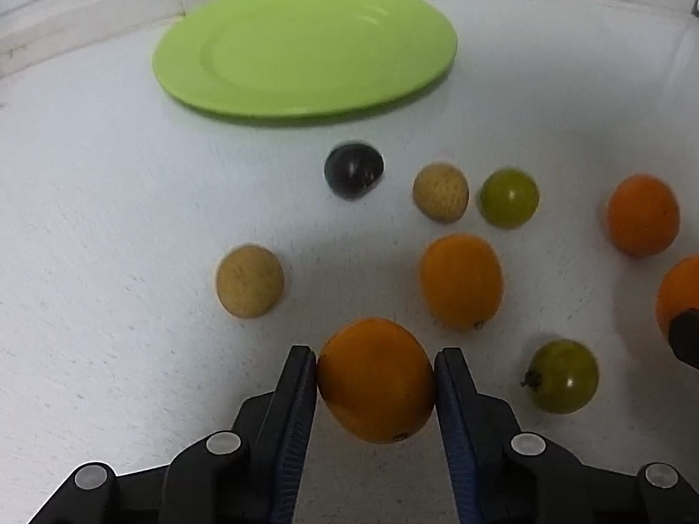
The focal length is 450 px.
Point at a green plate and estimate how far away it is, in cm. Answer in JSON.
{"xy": [305, 50], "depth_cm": 30.2}
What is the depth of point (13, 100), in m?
0.28
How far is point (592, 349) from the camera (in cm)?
17.2
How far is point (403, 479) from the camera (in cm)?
13.9
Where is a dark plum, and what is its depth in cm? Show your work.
Pixel: (353, 171)
Edge pixels: (330, 189), (374, 148)
Apparent span = sqrt((374 - 330)^2 + (189 - 148)^2) = 60 px
True span: about 2.8 cm
Distance = focal length * true span / apparent span = 450 * 2.8 / 60 = 21.0 cm
